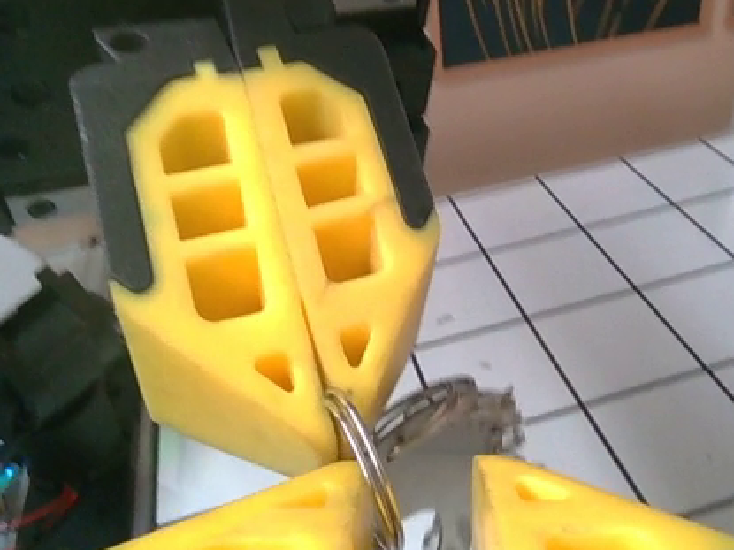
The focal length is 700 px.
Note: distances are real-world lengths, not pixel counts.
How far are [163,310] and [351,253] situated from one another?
0.03 metres

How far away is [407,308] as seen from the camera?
107mm

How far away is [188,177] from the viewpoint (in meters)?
0.11

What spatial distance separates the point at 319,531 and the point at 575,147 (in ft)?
2.62

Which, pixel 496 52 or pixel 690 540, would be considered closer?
pixel 690 540

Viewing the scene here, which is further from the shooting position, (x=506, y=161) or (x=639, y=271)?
(x=506, y=161)

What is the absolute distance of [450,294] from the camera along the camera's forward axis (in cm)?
61.3

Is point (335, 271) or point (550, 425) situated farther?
point (550, 425)

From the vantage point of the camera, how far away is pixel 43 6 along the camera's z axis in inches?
4.61

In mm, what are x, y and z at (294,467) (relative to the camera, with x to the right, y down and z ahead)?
(-11, 29, 107)

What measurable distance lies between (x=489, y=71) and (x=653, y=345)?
36.0cm

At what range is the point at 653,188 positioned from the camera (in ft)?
2.31

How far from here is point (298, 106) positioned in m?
0.12

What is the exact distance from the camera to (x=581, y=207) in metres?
0.69

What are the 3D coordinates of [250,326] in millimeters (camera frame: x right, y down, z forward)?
(-16, 7, 101)

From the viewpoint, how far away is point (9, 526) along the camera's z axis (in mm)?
472

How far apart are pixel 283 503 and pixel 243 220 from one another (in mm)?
48

